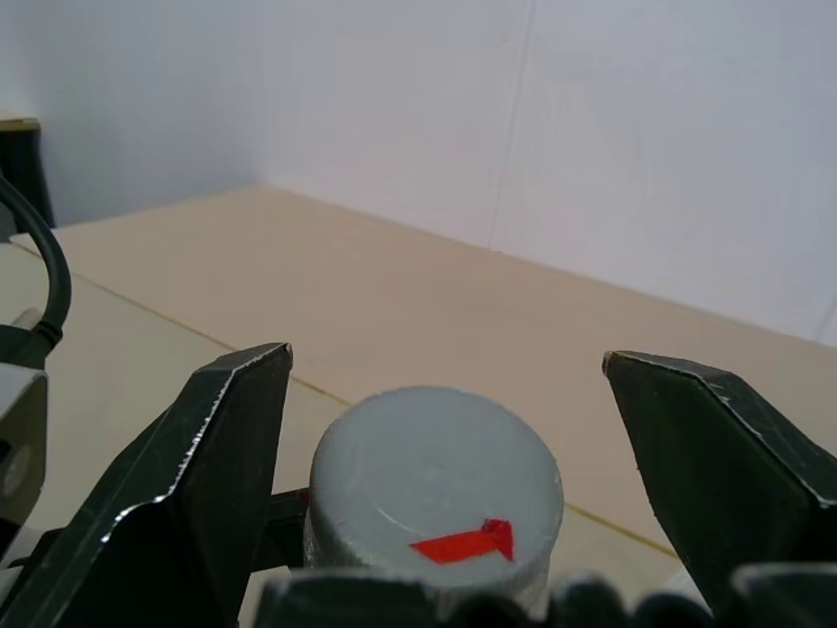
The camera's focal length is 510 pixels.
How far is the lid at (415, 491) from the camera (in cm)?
7.8
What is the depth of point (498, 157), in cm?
63.9
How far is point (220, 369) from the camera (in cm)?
7.7
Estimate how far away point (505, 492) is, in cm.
7.6
